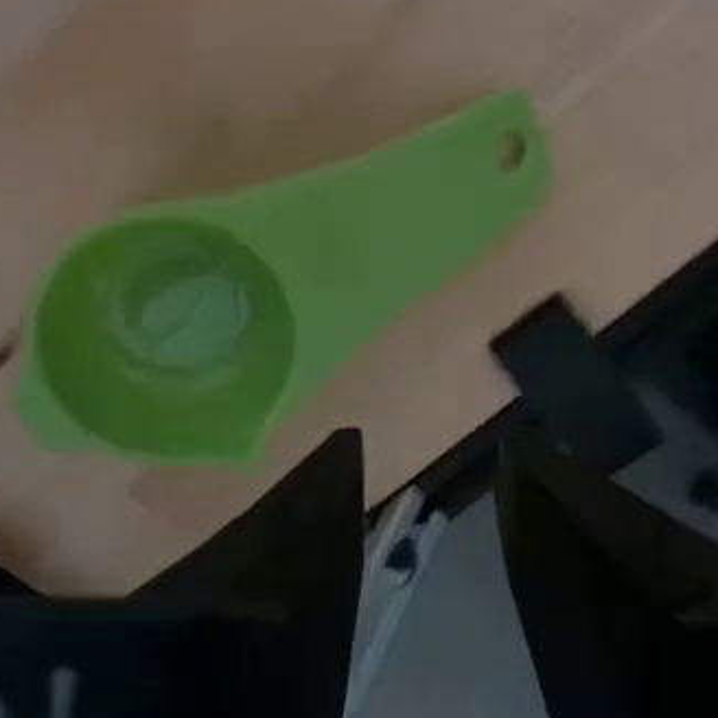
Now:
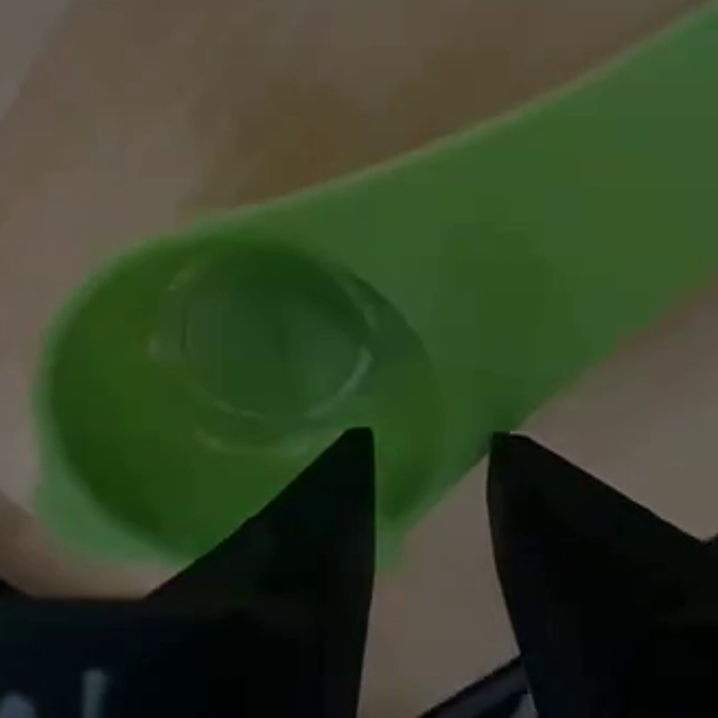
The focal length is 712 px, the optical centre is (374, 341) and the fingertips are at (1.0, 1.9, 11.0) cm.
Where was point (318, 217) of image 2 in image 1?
[236, 215]
